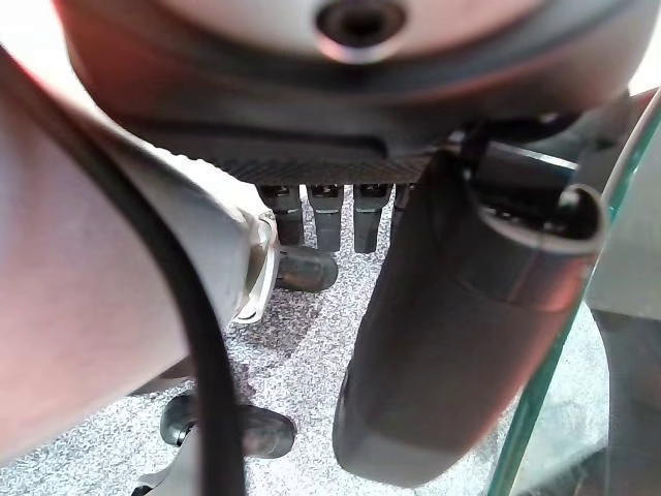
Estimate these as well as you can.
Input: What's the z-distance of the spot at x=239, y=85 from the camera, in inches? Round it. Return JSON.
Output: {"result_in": 2}
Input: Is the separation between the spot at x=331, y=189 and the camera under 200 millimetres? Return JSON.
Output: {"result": true}
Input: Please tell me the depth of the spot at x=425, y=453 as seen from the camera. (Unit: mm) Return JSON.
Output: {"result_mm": 94}
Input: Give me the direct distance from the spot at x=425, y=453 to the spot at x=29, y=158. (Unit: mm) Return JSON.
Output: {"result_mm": 126}
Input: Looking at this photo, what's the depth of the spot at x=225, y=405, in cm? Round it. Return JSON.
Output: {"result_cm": 9}
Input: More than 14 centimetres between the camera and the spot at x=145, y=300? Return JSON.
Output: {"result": false}
